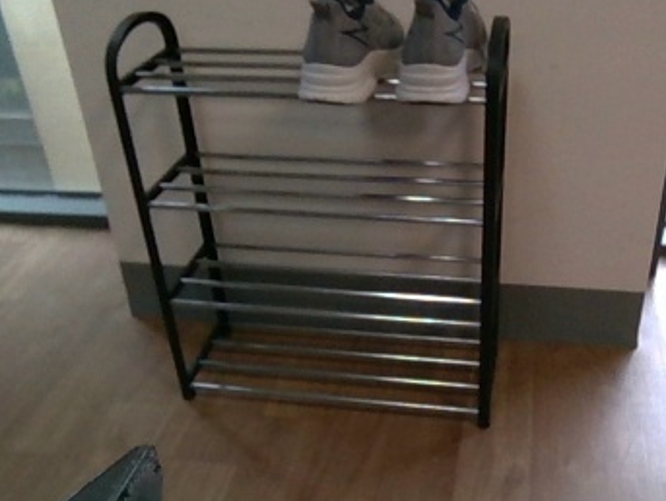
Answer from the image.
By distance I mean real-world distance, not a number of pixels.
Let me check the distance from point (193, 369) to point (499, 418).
~496 mm

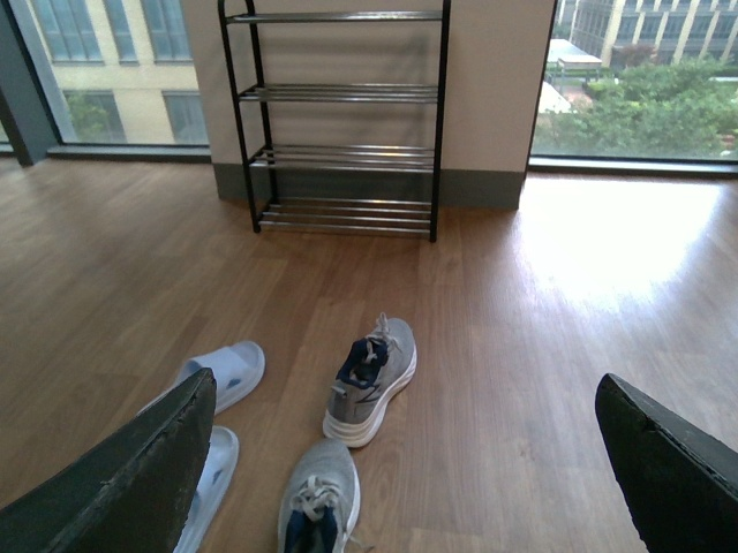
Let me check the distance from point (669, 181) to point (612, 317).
~1002 mm

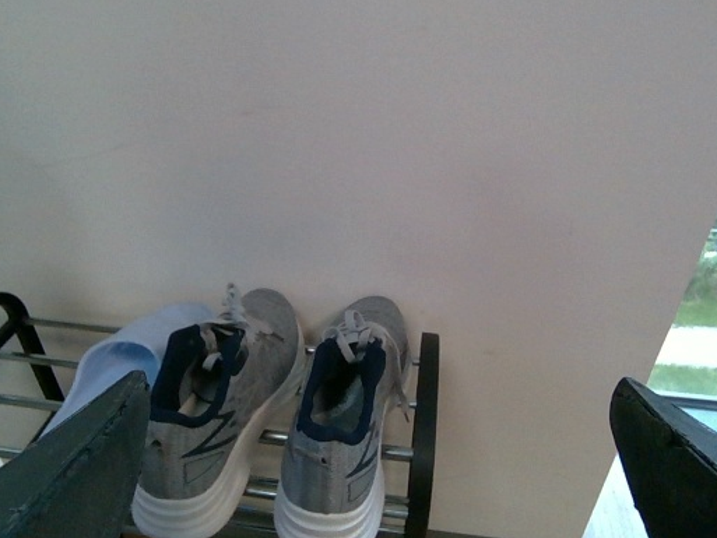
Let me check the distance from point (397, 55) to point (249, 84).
~142 mm

